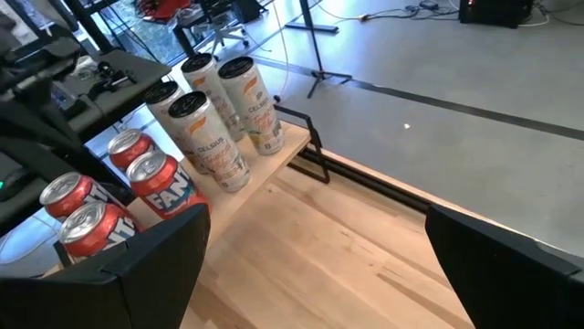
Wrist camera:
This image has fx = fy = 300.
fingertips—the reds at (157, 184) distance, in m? 0.311 meters
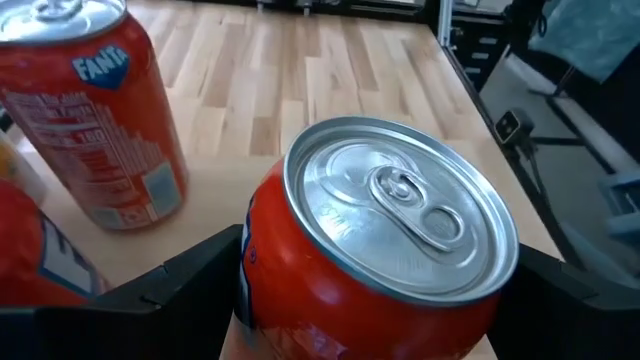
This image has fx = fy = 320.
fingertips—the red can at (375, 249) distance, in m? 0.039 meters
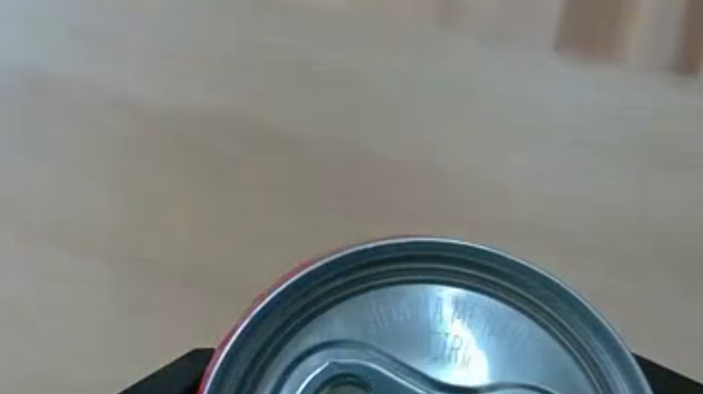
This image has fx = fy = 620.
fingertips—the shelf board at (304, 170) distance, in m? 0.125 meters
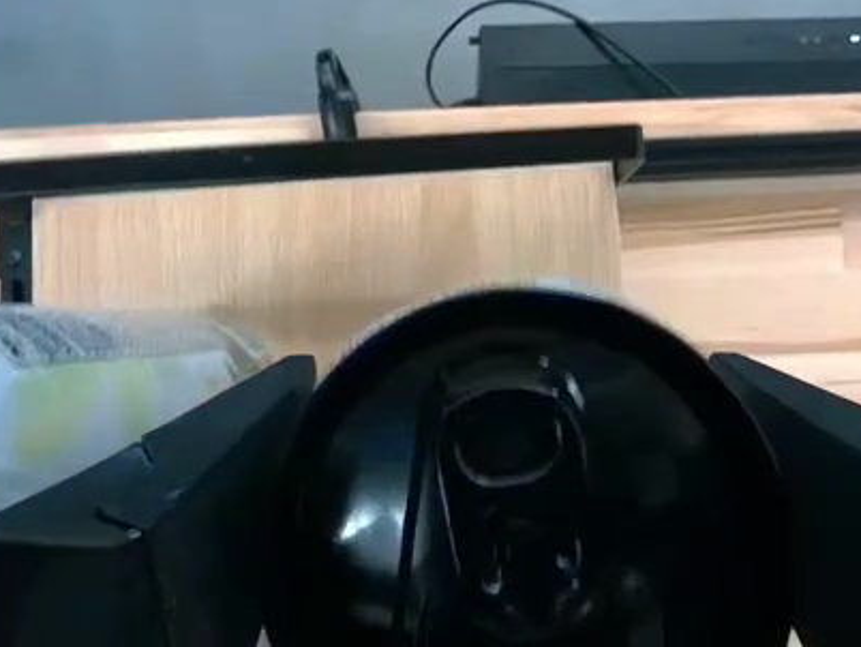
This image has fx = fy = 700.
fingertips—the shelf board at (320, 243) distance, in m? 0.135 meters
